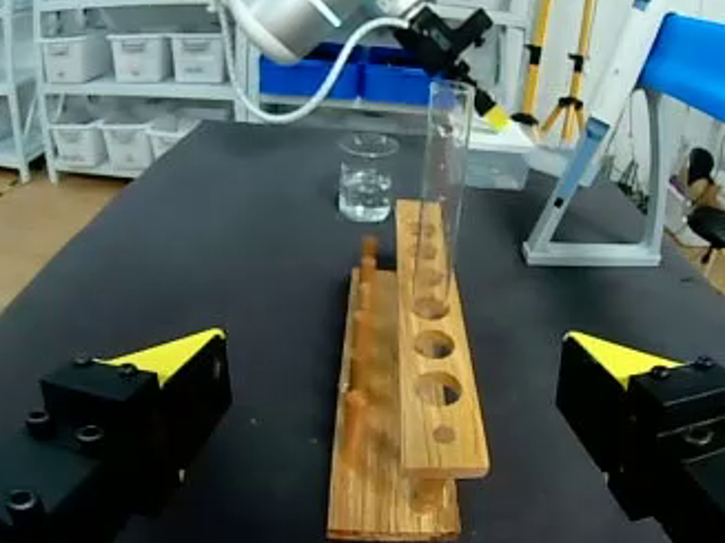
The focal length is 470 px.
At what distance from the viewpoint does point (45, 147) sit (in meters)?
2.040

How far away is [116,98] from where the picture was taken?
2167 mm

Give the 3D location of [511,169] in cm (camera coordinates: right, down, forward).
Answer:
(19.9, -13.3, 59.4)

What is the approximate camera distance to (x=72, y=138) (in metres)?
1.965

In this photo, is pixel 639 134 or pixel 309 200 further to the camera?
pixel 639 134

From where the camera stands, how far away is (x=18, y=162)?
2.064 metres

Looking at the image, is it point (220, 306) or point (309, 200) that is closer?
point (220, 306)

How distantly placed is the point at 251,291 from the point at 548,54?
7.582 ft

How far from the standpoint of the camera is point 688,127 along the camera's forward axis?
220.2 cm

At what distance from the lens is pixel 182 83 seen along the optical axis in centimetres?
188.8

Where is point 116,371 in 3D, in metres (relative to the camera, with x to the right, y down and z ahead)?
(-0.045, 0.020, 0.076)

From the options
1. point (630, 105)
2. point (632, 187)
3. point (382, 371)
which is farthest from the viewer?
point (632, 187)

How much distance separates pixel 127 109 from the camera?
85.90 inches

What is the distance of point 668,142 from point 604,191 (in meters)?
0.242

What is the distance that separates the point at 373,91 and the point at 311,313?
157.8 cm

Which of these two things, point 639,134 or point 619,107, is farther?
point 639,134

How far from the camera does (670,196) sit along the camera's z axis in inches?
81.00

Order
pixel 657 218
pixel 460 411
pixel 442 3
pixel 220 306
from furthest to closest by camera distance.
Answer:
pixel 442 3
pixel 657 218
pixel 220 306
pixel 460 411

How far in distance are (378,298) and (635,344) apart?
224 mm

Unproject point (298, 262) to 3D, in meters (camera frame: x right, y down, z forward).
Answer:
(-0.061, -0.008, 0.442)

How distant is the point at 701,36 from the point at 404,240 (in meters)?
0.268

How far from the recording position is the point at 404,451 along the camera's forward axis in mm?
181

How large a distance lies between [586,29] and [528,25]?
329 millimetres
